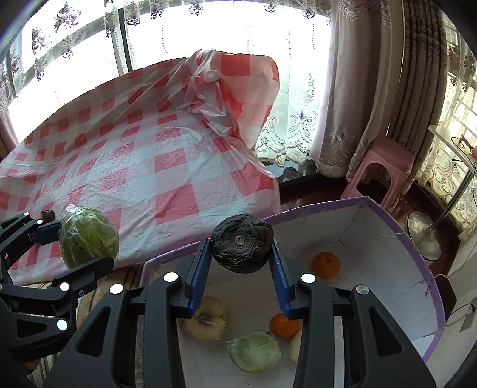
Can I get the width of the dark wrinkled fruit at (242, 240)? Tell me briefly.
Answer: Best guess: 3.8 centimeters.
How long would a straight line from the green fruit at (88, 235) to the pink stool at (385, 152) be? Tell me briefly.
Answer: 109.8 centimeters
